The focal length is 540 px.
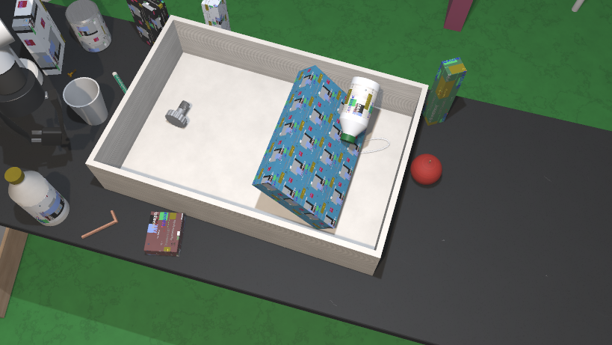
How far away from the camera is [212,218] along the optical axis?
111.4 cm

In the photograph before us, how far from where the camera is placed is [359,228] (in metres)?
1.139

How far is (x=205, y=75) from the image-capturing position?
130.3 cm

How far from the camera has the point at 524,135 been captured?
1.245 metres

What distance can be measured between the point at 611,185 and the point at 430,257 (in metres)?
0.444

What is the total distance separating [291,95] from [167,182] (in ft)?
1.085

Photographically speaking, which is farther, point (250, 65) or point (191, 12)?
point (191, 12)

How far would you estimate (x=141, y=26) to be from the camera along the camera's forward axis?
128.2 centimetres

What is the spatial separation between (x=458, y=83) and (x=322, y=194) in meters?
0.362

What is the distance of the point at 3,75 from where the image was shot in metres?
0.895

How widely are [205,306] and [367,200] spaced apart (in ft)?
3.069

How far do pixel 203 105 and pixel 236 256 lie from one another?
375 millimetres

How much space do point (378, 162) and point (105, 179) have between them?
1.902 ft

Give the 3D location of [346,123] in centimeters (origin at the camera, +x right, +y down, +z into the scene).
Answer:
(8.2, -10.0, 110.4)

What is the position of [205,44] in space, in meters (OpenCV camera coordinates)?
(-0.235, -0.300, 1.272)

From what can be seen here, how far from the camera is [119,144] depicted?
1159 millimetres

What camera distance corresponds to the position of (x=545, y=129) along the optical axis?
1252 mm

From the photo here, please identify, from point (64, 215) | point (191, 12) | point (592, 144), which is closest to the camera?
point (64, 215)

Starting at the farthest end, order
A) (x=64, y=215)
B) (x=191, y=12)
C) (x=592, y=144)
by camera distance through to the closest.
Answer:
(x=191, y=12), (x=592, y=144), (x=64, y=215)

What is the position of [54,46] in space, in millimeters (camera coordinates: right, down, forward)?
(-592, -298, 1279)

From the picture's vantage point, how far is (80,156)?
120.9cm

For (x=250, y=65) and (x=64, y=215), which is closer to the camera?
(x=64, y=215)
